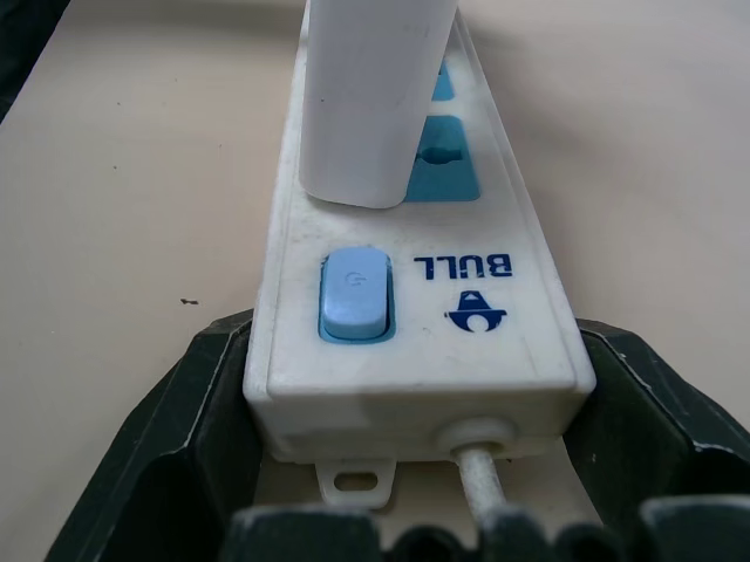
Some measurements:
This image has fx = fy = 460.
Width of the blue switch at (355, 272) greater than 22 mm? Nope
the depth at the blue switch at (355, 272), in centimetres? 8
